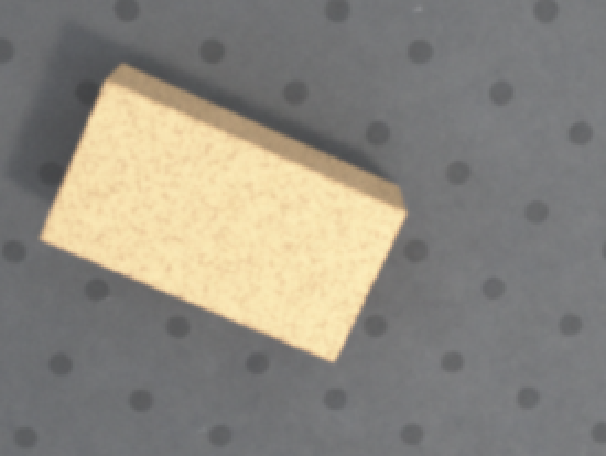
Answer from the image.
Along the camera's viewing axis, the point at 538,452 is 0.419 m out.
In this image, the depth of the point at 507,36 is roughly 0.382 m.
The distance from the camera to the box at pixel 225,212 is 0.362 m.
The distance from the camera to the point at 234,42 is 0.383 m.
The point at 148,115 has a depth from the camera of 0.355 m.
